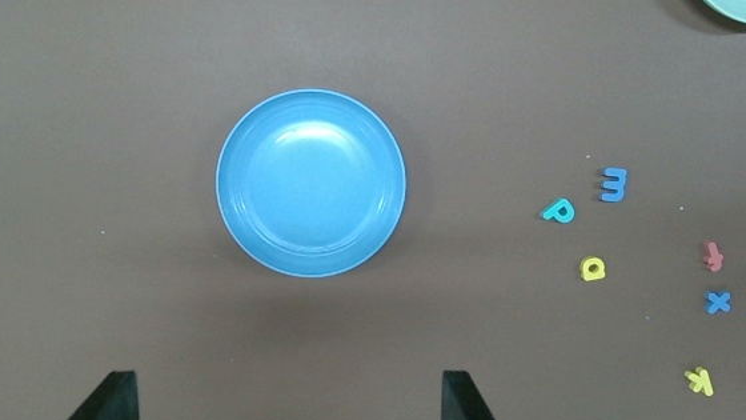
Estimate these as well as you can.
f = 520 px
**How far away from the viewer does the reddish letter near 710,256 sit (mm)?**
569

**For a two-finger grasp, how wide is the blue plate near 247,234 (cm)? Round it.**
20

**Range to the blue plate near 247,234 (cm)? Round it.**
55

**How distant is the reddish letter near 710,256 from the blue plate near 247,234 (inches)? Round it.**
20

